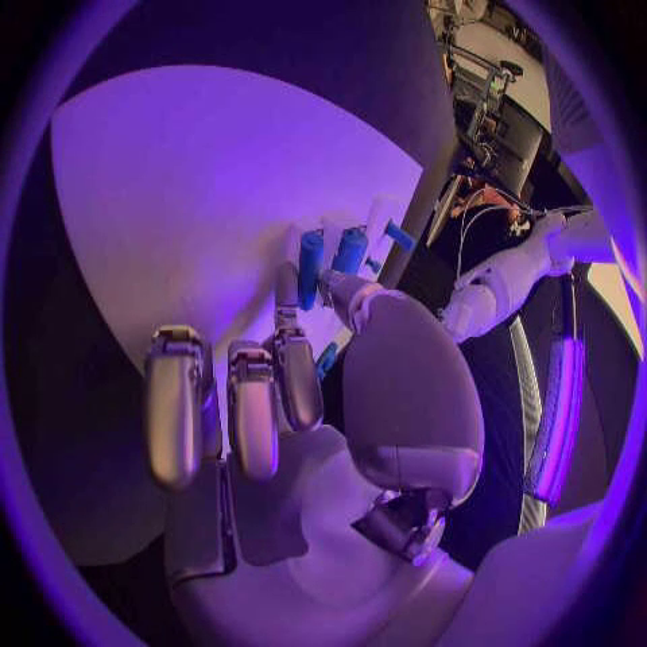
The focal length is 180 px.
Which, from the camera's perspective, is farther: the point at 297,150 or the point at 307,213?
the point at 307,213

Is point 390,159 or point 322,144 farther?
point 390,159

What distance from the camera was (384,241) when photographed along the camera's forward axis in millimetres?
265

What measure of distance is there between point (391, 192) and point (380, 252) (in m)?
0.092

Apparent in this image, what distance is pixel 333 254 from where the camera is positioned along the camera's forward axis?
13.8 centimetres

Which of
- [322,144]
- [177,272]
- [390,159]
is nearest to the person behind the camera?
[177,272]

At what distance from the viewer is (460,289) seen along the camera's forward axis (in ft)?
1.050

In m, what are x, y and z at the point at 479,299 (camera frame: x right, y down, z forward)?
(0.315, -0.035, 0.275)

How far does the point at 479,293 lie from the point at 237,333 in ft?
1.361

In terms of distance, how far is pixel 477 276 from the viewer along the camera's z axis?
0.303 metres

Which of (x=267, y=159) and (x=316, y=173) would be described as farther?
(x=316, y=173)

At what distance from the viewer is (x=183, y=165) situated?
5.0 cm

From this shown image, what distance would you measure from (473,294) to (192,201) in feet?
1.409

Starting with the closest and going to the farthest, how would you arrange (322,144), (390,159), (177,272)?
(177,272), (322,144), (390,159)

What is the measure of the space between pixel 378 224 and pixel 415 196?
0.164 meters

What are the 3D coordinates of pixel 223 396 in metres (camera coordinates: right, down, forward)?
(-0.089, 0.056, 0.148)

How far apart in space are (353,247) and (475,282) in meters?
0.354

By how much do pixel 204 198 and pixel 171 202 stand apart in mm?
15

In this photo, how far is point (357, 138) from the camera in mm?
108

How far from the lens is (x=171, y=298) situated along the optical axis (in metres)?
0.074

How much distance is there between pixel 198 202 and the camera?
0.063m

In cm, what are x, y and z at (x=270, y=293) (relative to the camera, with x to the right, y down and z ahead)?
(-3.7, -1.7, 13.4)

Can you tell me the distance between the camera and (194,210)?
64 millimetres
